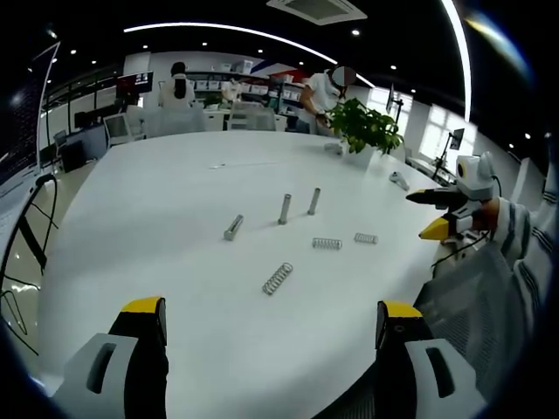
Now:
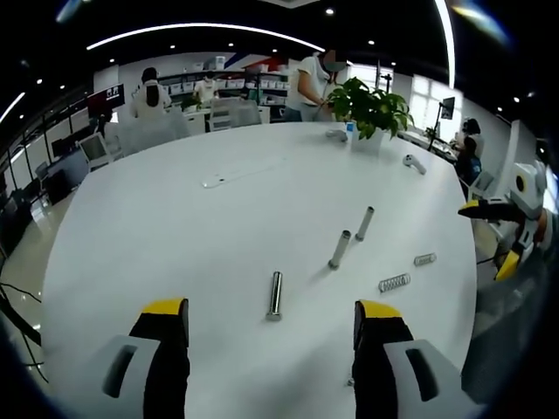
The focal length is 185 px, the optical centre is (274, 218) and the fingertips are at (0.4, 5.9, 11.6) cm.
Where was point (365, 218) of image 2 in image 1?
[314, 197]
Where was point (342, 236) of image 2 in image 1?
[285, 197]
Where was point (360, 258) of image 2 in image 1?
[305, 224]
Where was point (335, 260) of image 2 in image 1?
[283, 217]
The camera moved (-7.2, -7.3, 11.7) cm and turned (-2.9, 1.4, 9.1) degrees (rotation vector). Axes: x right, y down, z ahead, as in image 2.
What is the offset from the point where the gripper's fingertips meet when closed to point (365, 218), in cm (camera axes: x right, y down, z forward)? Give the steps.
Match in image 1: (314, 197)
Lens distortion: too large to triangulate
Depth ~ 25.0 cm
Right of the camera ~ 13.4 cm
Down from the camera ~ 0.1 cm
From the fingertips = (right, down, depth) - fingertips = (13.4, 0.1, 25.0) - (0.4, 5.9, 11.6) = (13.0, -5.8, 13.4) cm
Between the fingers? no
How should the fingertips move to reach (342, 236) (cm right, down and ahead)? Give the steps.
Match in image 1: (285, 197)
Lens distortion: small
With the camera's turn undone = (285, 197) rotated by (2.9, -1.4, -9.1) degrees = (276, 186)
Parallax in x = 276 - 342 = -66 px
Pixels from centre = 276 - 274 = 2 px
Depth = (focal length * move right - pixels from centre * move ahead) / parallax = (185 * (-7.2) - 2 * 11.7) / (-66) = (-1332 - 23.4) / (-66) = -1355.4 / (-66) = 20.5 cm
Right of the camera ~ 7.9 cm
Down from the camera ~ 2.1 cm
From the fingertips = (right, down, depth) - fingertips = (7.9, 2.1, 20.5) - (0.4, 5.9, 11.6) = (7.5, -3.8, 8.9) cm
Between the fingers? no
